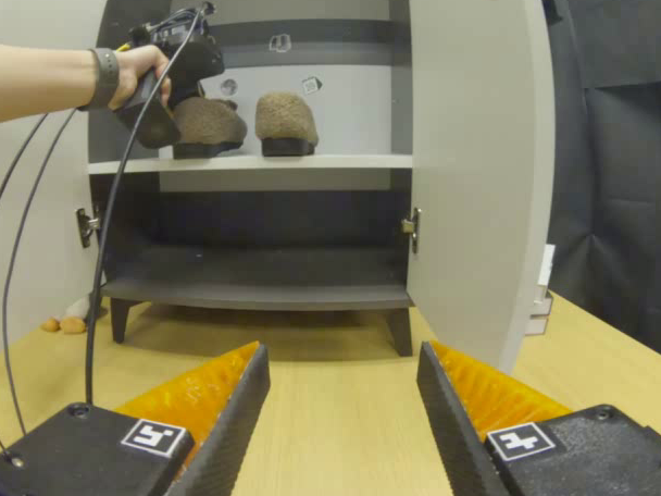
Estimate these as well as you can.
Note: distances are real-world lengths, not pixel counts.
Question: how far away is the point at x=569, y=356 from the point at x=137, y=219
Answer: Best guess: 78.3 cm.

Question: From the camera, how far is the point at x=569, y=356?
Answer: Looks like 43.9 cm.

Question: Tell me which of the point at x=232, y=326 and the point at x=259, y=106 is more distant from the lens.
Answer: It's the point at x=232, y=326.

